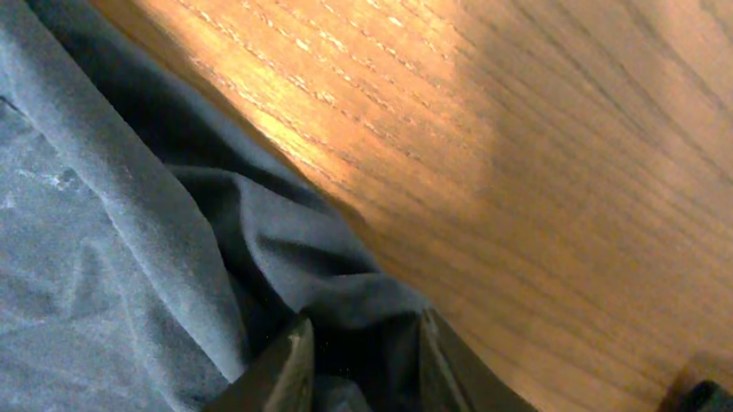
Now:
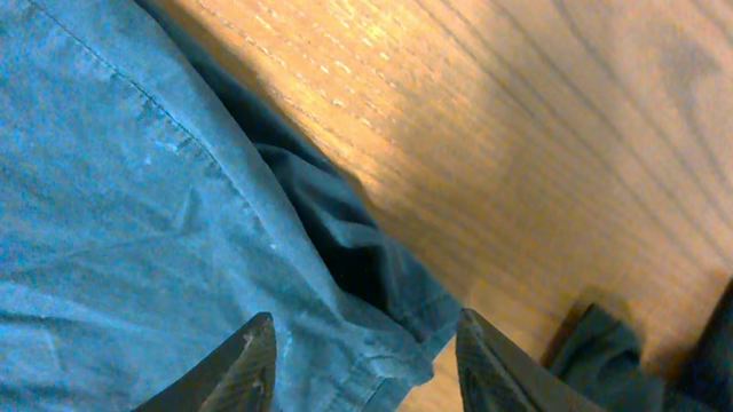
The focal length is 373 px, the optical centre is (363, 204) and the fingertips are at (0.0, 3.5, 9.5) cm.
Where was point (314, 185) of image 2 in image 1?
[280, 230]
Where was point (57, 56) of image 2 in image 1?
out of view
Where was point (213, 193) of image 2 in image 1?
[120, 250]
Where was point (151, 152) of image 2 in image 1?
[15, 189]
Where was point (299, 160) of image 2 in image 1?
[258, 190]
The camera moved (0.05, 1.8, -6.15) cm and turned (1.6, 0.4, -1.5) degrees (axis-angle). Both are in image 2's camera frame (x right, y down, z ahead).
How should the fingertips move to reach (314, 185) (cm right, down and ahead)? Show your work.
In image 1: (280, 230)
Lens distortion: small
Corrected for the turn = (280, 230) rotated by (-1.6, -0.4, 1.5) degrees = (276, 238)
Shift in y = 238 - 185 = 53 px
Pixels from centre = 238 - 204 = 34 px
Depth = (focal length * move down - pixels from centre * move ahead) / shift = (373 * 1.8 - 34 * (-6.15)) / 53 = (671.4 - (-209.1)) / 53 = 880.5 / 53 = 16.6 cm
Right of the camera = (x - centre x) * depth / focal length = (314 - 363) * 16.6 / 373 = -2.2 cm
Down from the camera = (y - centre y) * depth / focal length = (185 - 204) * 16.6 / 373 = -0.8 cm
From the fingertips = (right, down, depth) - fingertips = (-2.2, -0.8, 16.6) - (0.0, 3.5, 9.5) = (-2.2, -4.3, 7.1) cm
Between the fingers? no
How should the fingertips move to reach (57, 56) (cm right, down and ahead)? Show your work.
In image 1: out of view, so can't triangulate
Estimated depth ≈ 14.4 cm
Right of the camera = (x - centre x) * depth / focal length = (57 - 363) * 14.4 / 373 = -11.8 cm
Down from the camera = (y - centre y) * depth / focal length = (56 - 204) * 14.4 / 373 = -5.7 cm
From the fingertips = (right, down, depth) - fingertips = (-11.8, -5.7, 14.4) - (0.0, 3.5, 9.5) = (-11.8, -9.2, 4.9) cm
Between the fingers? no
